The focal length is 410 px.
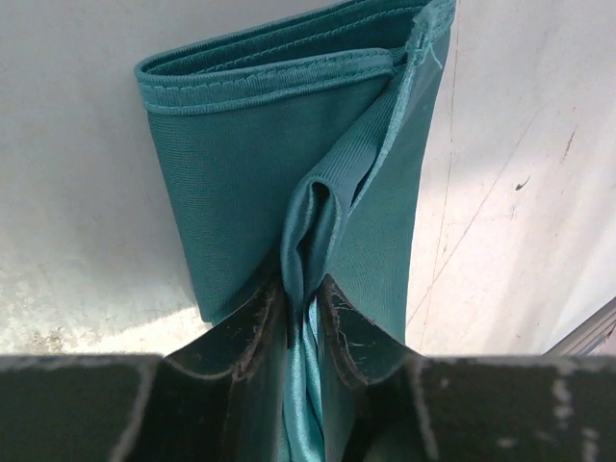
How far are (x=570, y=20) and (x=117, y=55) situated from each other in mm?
201

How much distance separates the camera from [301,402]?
17.5 cm

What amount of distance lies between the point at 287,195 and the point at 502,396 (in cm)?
10.5

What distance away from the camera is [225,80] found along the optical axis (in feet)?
0.339

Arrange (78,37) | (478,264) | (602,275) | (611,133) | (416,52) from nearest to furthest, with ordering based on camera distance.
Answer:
(78,37)
(416,52)
(478,264)
(611,133)
(602,275)

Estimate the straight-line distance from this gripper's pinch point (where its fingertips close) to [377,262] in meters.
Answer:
0.045

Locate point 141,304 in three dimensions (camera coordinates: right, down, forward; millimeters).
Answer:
(-51, 23, 125)

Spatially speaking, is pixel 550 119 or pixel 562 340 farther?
pixel 562 340

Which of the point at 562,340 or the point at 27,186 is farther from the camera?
the point at 562,340

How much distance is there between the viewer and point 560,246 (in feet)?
1.066

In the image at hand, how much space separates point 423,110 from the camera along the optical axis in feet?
0.514

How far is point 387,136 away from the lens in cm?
14.1

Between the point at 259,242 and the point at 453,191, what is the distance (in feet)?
0.360

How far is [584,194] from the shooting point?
1.003 feet

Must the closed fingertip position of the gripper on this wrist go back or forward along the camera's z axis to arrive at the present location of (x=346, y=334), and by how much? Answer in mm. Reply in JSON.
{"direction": "back", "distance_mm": 61}

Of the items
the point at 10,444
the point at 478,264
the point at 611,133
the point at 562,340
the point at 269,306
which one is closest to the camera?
the point at 10,444

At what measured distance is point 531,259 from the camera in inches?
11.86

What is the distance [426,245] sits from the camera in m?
0.207

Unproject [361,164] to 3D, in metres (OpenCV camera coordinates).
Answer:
(0.018, -0.023, 0.140)

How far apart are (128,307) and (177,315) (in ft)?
0.057

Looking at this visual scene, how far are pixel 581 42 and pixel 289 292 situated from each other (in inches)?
7.67

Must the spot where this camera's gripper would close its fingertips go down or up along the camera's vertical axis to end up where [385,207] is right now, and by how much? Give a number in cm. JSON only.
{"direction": "up", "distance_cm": 2.8}

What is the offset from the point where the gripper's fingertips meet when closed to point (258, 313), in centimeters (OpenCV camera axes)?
(-0.9, 0.2, -4.7)

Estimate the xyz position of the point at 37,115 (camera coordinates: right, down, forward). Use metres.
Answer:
(-0.059, -0.025, 0.089)

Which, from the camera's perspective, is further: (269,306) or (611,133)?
(611,133)

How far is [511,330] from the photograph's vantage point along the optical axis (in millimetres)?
348

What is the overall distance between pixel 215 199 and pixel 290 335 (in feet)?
0.195
